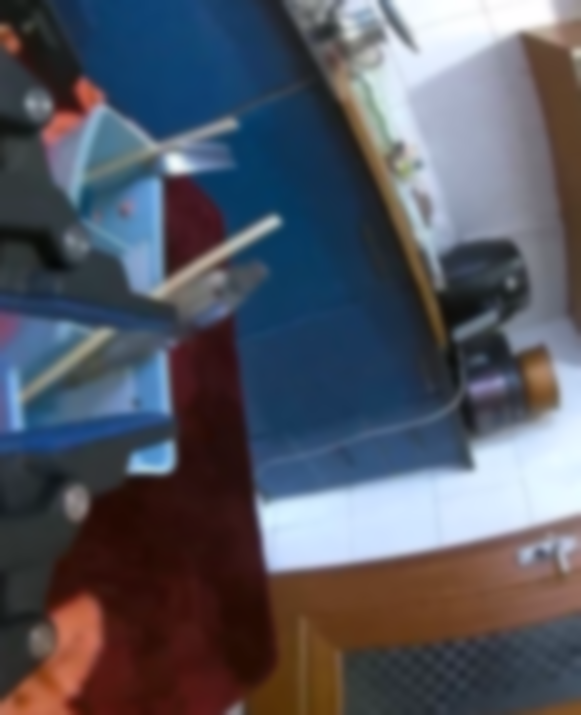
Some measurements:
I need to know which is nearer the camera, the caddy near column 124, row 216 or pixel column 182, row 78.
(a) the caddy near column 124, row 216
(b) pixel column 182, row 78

(a)

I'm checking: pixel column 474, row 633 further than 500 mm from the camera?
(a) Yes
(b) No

(a)

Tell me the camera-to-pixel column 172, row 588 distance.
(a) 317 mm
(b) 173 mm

(a)

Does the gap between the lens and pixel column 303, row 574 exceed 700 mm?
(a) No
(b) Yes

(b)

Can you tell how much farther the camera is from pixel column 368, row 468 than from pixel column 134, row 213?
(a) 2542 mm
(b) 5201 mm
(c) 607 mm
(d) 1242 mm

(d)

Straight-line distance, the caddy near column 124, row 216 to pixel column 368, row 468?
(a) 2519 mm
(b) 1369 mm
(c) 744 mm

(b)

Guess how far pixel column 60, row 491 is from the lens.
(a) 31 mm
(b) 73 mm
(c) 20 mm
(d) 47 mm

(b)

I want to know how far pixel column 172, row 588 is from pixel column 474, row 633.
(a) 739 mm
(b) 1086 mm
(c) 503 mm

(b)

